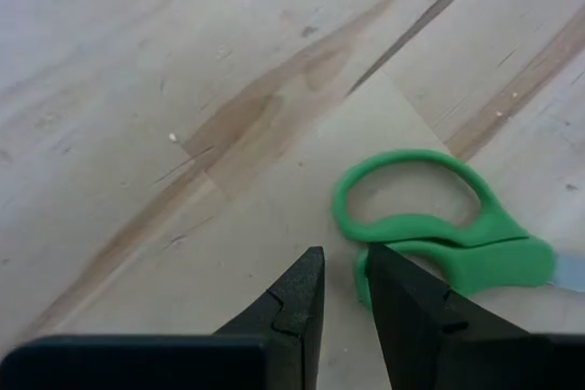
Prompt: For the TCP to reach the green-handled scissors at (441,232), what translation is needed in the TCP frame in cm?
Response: Right 3 cm, up 1 cm, forward 1 cm

